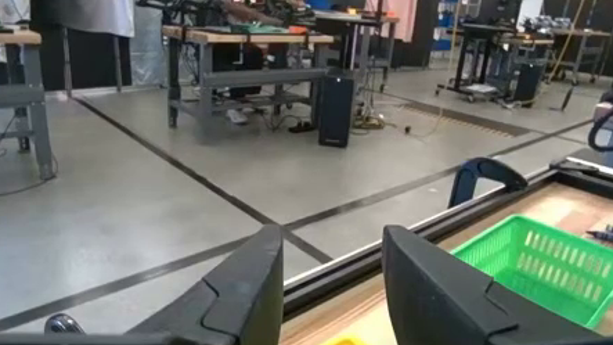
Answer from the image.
Would cropping away the left half of this picture keep the part of the green bin located at (x=551, y=265) in view? yes
Suppose a robot must pull the green bin located at (x=551, y=265), not push it, so it lines up with the image centre. Which side of the green bin located at (x=551, y=265) should the gripper hold, right or left? left
